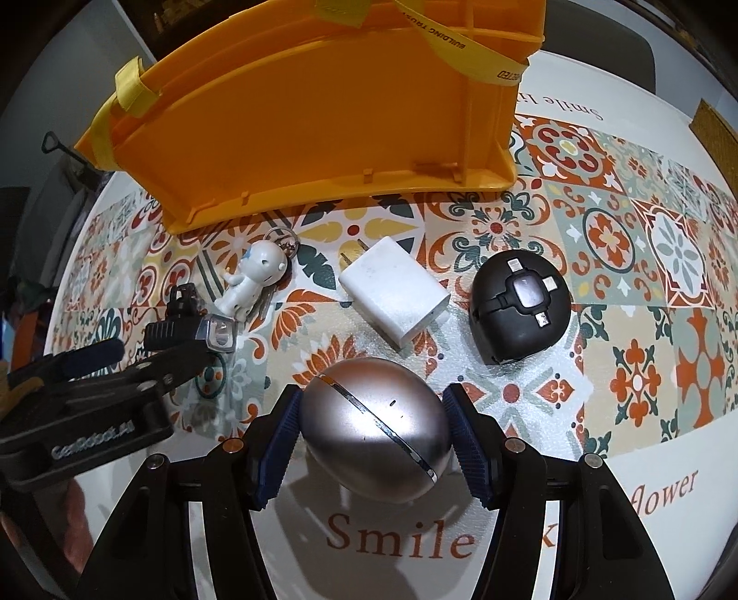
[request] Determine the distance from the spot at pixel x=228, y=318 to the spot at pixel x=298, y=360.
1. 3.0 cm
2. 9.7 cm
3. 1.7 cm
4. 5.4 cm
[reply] 4.
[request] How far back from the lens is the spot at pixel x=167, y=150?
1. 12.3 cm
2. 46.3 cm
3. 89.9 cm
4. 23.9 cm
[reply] 1.
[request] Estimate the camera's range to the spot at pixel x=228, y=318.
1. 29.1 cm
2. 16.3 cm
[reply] 2.
